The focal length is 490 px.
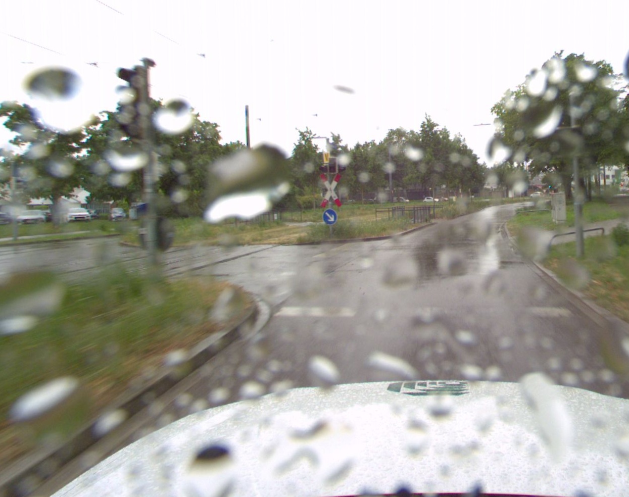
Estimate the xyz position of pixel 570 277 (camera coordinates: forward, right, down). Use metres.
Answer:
(7.82, 4.41, 0.52)

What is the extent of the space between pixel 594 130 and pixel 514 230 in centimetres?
2229

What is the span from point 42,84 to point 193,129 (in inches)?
431

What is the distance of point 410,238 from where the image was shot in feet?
59.6

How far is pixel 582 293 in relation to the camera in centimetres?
669

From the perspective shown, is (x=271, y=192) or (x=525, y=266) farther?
(x=271, y=192)

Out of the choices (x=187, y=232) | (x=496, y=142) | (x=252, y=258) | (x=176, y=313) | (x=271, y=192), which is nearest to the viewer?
(x=176, y=313)

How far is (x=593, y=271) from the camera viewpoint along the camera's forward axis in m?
7.69

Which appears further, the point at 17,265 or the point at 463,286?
the point at 17,265

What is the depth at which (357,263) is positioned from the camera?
18.4 metres

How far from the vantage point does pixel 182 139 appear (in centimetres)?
4273

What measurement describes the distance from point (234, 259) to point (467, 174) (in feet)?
124

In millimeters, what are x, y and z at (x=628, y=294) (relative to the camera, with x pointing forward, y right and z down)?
(6093, 4308, 668)

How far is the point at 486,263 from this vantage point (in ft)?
34.4

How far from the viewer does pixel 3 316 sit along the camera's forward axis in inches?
213

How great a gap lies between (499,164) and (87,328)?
72.5m

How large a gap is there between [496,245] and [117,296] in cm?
1065

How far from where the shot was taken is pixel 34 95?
113 ft

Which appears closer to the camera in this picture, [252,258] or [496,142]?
[252,258]

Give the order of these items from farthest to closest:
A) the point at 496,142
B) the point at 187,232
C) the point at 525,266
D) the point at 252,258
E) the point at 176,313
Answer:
1. the point at 496,142
2. the point at 187,232
3. the point at 252,258
4. the point at 525,266
5. the point at 176,313

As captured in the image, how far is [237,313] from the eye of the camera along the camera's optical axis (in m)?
6.41

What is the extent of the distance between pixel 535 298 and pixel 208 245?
44.2 ft

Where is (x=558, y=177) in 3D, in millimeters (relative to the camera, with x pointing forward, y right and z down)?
(37099, 20249, -5683)
